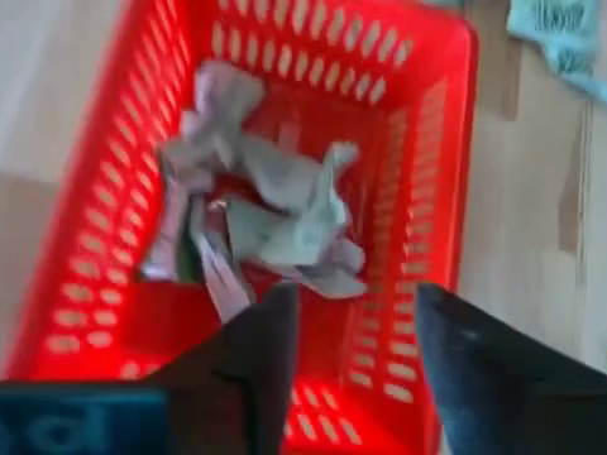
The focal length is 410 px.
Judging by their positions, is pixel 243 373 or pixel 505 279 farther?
pixel 505 279

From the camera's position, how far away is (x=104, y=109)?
4.54 inches

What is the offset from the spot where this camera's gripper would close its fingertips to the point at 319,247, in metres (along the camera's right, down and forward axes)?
(-0.010, -0.013, 0.045)

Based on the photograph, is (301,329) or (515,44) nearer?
(301,329)

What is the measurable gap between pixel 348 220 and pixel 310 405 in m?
0.068

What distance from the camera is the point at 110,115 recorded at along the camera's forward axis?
119 millimetres

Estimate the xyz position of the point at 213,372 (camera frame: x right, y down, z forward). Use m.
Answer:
(-0.013, 0.021, 0.061)

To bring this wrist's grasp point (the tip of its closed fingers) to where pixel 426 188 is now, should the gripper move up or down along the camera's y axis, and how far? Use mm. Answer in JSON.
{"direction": "up", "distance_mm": 34}

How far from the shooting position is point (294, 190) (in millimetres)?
158

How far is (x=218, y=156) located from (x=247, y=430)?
109mm

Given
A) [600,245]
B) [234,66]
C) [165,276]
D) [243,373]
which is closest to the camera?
[243,373]

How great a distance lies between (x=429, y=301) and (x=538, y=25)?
20.9cm

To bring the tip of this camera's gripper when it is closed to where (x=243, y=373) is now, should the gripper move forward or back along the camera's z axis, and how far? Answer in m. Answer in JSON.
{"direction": "back", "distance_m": 0.046}

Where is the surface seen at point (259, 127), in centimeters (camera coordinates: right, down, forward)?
(-1.8, -4.3, 17.8)

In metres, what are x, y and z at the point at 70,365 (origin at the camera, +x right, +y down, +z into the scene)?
(-0.064, 0.038, 0.115)

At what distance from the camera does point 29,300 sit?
0.099 metres

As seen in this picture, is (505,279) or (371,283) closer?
(371,283)

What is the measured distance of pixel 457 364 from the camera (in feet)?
0.271

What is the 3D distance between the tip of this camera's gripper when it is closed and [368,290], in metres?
0.059

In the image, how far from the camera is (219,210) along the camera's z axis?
15.5cm

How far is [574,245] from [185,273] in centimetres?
19.5

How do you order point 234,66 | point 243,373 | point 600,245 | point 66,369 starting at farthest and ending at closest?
point 600,245 → point 234,66 → point 66,369 → point 243,373

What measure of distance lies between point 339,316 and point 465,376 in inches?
3.67

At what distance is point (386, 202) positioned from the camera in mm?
173

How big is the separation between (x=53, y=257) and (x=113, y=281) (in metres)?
0.035

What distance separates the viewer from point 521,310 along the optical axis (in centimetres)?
19.3

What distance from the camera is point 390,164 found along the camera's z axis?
0.585 ft
